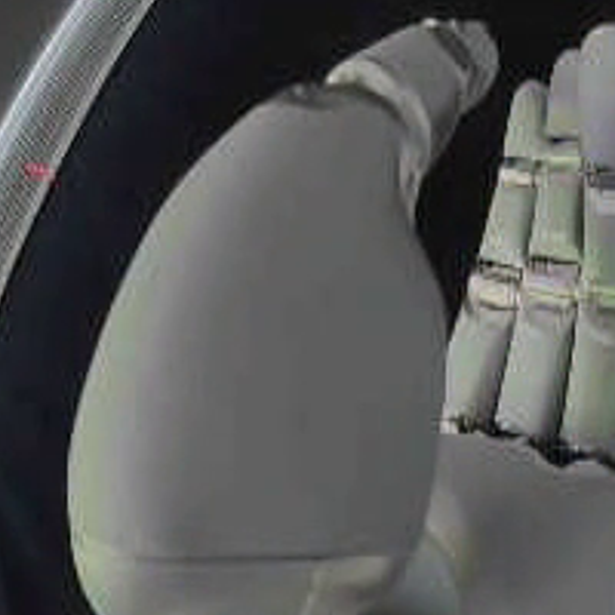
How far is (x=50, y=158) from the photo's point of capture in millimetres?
1197

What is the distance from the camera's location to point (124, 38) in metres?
1.30

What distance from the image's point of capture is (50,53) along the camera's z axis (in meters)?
1.16

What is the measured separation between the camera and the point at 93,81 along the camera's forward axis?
4.115ft

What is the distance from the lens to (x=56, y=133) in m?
1.20
